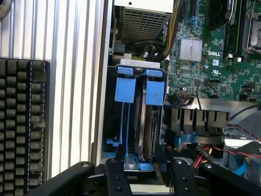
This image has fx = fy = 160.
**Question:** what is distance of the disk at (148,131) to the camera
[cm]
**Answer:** 18.8 centimetres

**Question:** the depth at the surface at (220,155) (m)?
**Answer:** 0.249 metres

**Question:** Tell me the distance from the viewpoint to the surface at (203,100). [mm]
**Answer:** 341 millimetres

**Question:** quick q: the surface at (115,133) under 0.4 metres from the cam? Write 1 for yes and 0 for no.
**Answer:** 1

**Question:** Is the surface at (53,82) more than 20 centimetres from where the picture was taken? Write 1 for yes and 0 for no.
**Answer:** 1

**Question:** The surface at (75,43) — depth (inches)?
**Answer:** 12.7 inches

